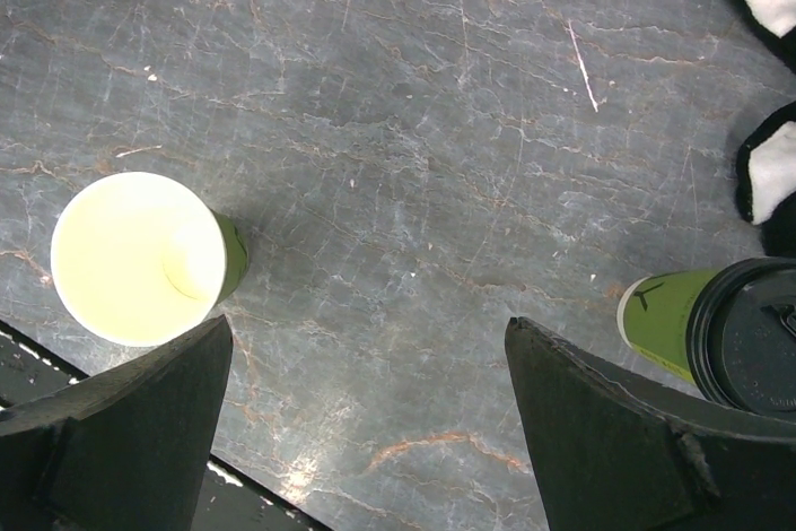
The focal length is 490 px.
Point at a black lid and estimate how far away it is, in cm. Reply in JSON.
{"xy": [766, 339], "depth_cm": 24.6}
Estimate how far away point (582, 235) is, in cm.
36.0
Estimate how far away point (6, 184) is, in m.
0.351
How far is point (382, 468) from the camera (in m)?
0.364
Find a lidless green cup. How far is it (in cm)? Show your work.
Location: (138, 258)
Edge pixels: (77, 320), (199, 199)
Apparent size = √((199 − 77)² + (320 − 199)²) = 172 px
True size ≈ 8.7 cm
Distance from the camera = focal length × true size / apparent size = 490 × 8.7 / 172 = 24.8 cm
